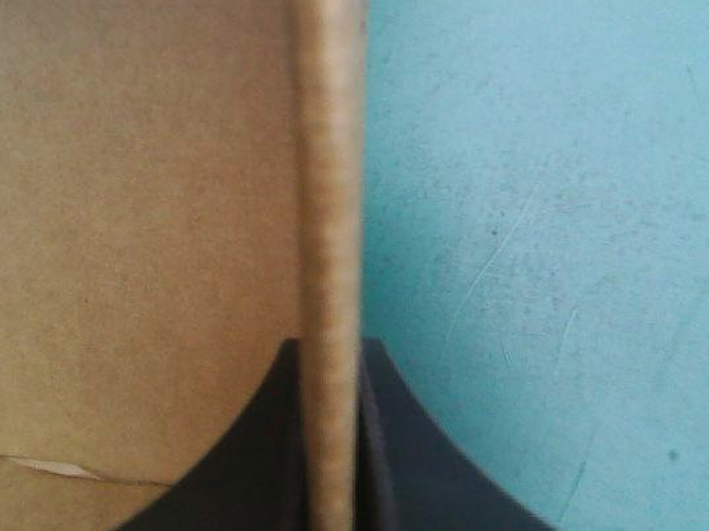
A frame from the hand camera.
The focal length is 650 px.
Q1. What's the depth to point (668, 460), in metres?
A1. Roughly 0.290 metres from the viewpoint.

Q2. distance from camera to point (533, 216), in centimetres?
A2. Looks like 31.1 centimetres.

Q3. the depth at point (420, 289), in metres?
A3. Depth: 0.314 metres.

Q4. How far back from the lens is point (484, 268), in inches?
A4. Roughly 12.2 inches.

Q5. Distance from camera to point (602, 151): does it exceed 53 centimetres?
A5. no

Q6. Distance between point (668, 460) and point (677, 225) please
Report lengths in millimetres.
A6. Estimated: 101 millimetres.

